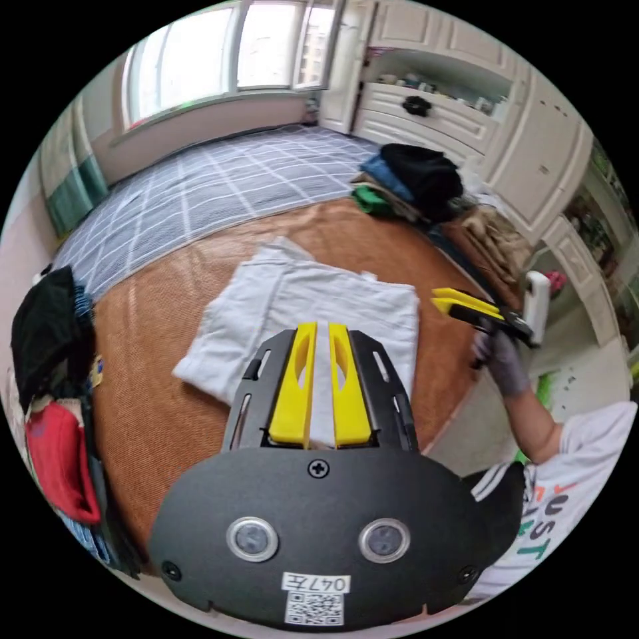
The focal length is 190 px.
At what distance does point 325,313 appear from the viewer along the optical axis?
30.59 inches

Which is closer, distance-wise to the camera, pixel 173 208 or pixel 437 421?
pixel 437 421

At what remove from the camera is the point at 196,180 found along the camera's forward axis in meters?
1.305

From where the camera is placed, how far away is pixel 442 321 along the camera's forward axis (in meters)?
0.855

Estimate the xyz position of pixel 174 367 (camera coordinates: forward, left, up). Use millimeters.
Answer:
(575, 559, -158)

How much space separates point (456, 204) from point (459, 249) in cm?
41.4

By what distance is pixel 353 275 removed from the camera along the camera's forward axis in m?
0.866

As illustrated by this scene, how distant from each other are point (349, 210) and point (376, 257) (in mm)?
483

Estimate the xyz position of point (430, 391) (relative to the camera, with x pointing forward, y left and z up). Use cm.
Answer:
(68.3, -45.5, -27.4)

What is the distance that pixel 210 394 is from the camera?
553 mm

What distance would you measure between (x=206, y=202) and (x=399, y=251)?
4.768 ft

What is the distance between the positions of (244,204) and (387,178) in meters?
1.047

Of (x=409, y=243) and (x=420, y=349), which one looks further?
(x=409, y=243)

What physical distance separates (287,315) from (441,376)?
72.4cm

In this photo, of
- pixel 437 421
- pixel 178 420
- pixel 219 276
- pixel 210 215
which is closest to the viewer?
pixel 178 420

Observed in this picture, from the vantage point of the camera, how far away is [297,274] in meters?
0.835

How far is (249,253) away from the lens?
0.882 m

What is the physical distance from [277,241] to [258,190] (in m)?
0.755

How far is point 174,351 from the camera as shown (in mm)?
602

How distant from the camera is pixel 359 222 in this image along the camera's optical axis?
111.6 cm

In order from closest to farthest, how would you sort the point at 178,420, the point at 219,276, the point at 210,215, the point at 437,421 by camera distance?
the point at 178,420 → the point at 437,421 → the point at 219,276 → the point at 210,215

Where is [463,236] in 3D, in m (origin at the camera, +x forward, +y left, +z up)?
(0.935, -0.929, 0.580)

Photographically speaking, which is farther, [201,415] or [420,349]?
[420,349]
